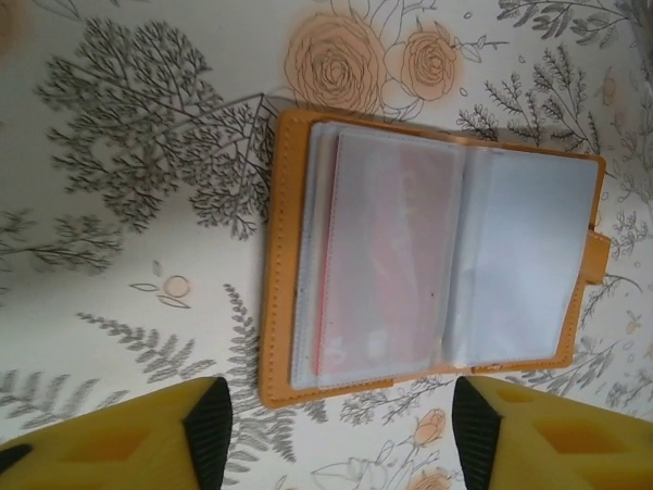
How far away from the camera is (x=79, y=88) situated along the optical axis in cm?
11.5

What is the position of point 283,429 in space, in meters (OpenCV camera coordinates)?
(-0.017, 0.071, 0.163)

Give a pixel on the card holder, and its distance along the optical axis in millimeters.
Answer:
(428, 262), 168 millimeters

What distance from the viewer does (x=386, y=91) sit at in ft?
0.518

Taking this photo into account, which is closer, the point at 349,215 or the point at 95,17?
the point at 95,17

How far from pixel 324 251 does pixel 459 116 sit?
0.276 ft

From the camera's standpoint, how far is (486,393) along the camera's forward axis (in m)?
0.078

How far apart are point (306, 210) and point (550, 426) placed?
95 millimetres

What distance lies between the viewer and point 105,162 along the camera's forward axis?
0.397 ft

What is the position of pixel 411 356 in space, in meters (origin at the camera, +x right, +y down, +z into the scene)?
(0.035, 0.046, 0.172)

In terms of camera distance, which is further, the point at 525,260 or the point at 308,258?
the point at 525,260

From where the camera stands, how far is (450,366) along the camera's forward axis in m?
0.187

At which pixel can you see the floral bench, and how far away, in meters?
(124,285), 0.129 meters

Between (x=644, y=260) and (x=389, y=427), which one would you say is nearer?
(x=389, y=427)

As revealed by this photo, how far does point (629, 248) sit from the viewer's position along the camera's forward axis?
0.251 meters

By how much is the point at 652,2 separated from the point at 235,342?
10.17 inches

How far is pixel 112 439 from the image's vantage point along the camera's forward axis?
0.232 feet

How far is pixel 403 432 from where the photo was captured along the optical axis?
7.55 inches

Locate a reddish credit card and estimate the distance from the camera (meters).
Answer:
(379, 267), 0.158 meters

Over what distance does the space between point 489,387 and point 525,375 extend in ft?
0.550
